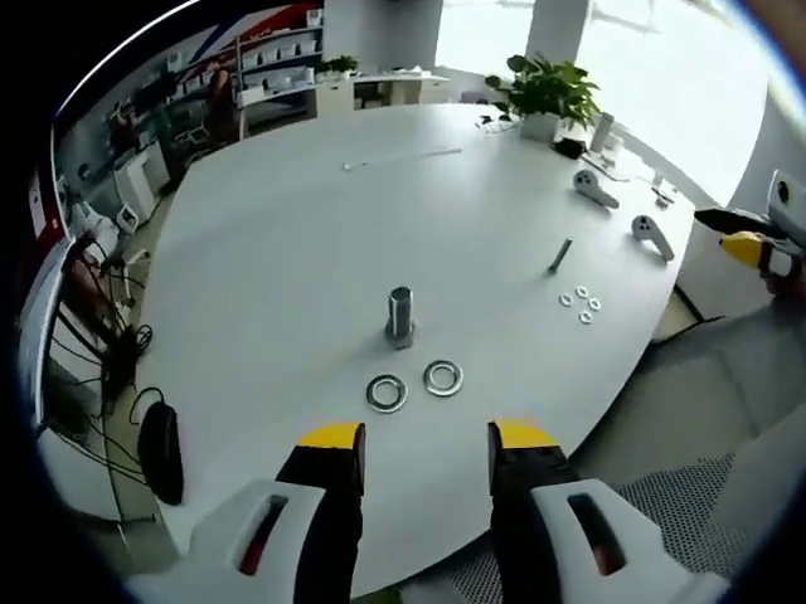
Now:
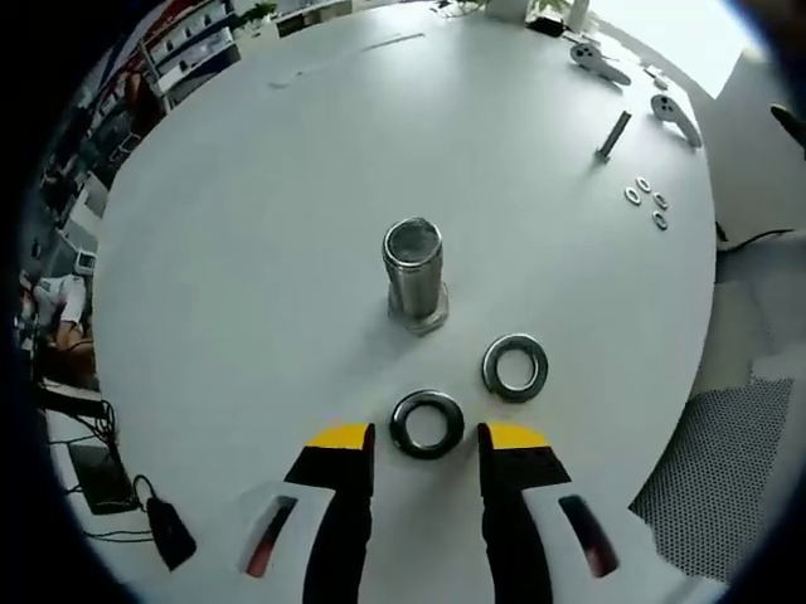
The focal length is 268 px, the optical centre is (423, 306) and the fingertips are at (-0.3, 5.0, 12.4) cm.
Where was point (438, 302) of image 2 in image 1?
[409, 332]
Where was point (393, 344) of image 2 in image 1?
[377, 351]
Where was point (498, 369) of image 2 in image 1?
[433, 377]
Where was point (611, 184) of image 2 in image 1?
[554, 289]
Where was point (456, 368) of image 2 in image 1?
[411, 372]
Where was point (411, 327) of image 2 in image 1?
[393, 342]
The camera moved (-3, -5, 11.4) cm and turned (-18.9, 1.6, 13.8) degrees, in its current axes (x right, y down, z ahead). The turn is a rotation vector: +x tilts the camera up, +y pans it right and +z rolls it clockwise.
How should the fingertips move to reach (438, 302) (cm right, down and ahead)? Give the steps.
Same point in image 1: (409, 332)
Lens distortion: small
Corrected for the turn = (409, 332) rotated by (18.9, -1.6, -13.8) degrees = (397, 247)
Shift in y = 247 - 302 = -55 px
Pixels from centre = 247 - 306 = -59 px
Depth = (focal length × move down - pixels from centre × move ahead) / shift = (268 × (-5) - (-59) × 11.4) / (-55) = (-1340 - (-672.6)) / (-55) = -667.4 / (-55) = 12.1 cm
Right of the camera = (x - centre x) × depth / focal length = (438 - 423) × 12.1 / 268 = 0.7 cm
Down from the camera = (y - centre y) × depth / focal length = (302 - 306) × 12.1 / 268 = -0.2 cm
Offset = (right, down, depth) - fingertips = (0.7, -0.2, 12.1) - (-0.3, 5.0, 12.4) = (1.0, -5.2, -0.3) cm
Between the fingers? no
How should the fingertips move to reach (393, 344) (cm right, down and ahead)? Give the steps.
Same point in image 1: (377, 351)
Lens distortion: small
Corrected for the turn = (377, 351) rotated by (18.9, -1.6, -13.8) degrees = (371, 273)
Shift in y = 273 - 344 = -71 px
Pixels from centre = 273 - 306 = -33 px
Depth = (focal length × move down - pixels from centre × move ahead) / shift = (268 × (-5) - (-33) × 11.4) / (-71) = (-1340 - (-376.2)) / (-71) = -963.8 / (-71) = 13.6 cm
Right of the camera = (x - centre x) × depth / focal length = (393 - 423) × 13.6 / 268 = -1.5 cm
Down from the camera = (y - centre y) × depth / focal length = (344 - 306) × 13.6 / 268 = 1.9 cm
Offset = (right, down, depth) - fingertips = (-1.5, 1.9, 13.6) - (-0.3, 5.0, 12.4) = (-1.2, -3.1, 1.2) cm
Between the fingers? no
